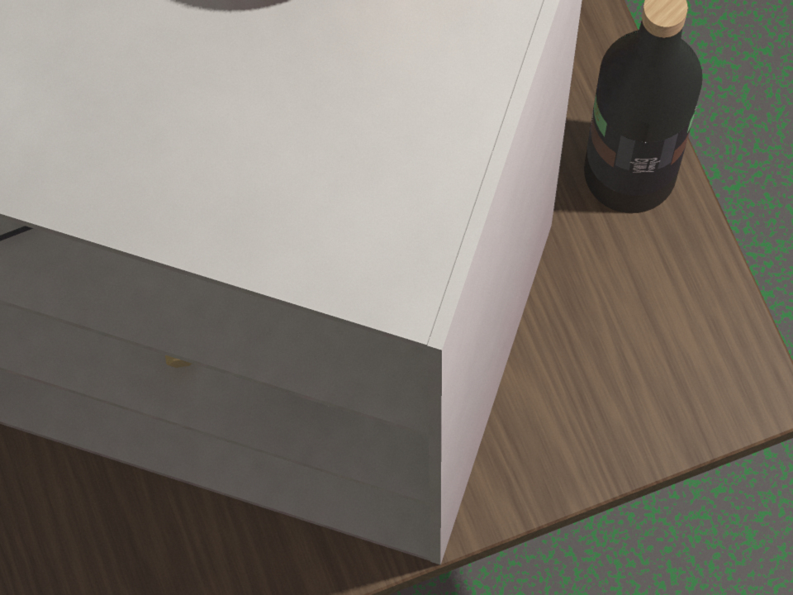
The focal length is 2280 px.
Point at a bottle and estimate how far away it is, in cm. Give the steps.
Position in the image: (643, 111)
Opposite edges: (595, 96), (694, 113)
Size in pixels = √((694 - 595)² + (113 - 96)²) = 100 px
Actual size ≈ 7.4 cm
Depth = focal length · actual size / size in pixels = 2280 · 7.4 / 100 = 168.7 cm
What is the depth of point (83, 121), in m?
1.276
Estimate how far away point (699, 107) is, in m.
2.574
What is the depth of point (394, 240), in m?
1.250
